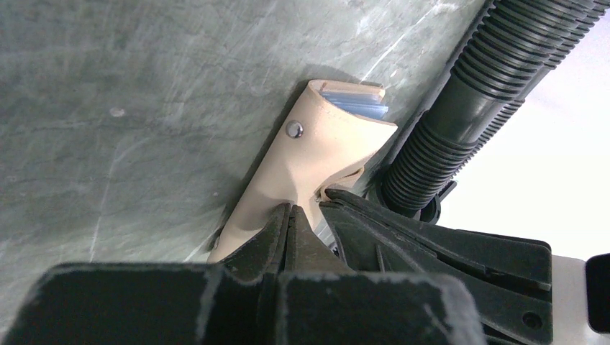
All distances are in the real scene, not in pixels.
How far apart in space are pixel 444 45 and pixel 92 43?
0.624ft

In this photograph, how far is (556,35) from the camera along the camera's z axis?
17.3 centimetres

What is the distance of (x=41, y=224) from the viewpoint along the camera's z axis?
81 mm

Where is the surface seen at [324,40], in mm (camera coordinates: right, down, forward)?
(7, -47, 108)

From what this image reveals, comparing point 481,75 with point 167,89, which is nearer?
point 167,89

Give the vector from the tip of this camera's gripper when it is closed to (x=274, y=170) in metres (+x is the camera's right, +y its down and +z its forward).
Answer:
(-0.006, -0.019, -0.019)

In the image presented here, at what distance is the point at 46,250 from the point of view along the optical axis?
88 millimetres

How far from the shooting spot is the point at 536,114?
0.740 m

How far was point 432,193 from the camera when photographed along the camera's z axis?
0.863 ft

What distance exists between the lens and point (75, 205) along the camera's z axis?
0.275ft

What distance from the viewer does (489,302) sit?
0.150 metres

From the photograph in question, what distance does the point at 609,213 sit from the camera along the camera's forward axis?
2.217ft

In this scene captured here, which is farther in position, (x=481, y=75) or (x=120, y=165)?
(x=481, y=75)

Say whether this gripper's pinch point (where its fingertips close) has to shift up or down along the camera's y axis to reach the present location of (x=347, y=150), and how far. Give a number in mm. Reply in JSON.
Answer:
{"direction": "up", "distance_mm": 28}

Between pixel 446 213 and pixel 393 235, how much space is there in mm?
773

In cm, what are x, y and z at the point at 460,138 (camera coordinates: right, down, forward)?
(11.2, -2.6, 22.2)

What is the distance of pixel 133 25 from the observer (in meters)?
0.063

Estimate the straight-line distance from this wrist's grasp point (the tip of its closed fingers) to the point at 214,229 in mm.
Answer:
38

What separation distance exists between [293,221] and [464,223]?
83.2cm

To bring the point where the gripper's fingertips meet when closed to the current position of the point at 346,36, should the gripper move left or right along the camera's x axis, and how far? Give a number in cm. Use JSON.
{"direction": "right", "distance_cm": 2.2}

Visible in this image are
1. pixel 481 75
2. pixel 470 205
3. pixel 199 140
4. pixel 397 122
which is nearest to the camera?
pixel 199 140

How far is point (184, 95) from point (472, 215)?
2.880 feet

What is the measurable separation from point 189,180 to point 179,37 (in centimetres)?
5.3

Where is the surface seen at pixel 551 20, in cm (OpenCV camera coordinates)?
(13.5, -8.4, 16.8)

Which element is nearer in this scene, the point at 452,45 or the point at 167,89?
the point at 167,89

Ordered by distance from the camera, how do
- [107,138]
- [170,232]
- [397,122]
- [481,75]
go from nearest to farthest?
[107,138] < [170,232] < [481,75] < [397,122]
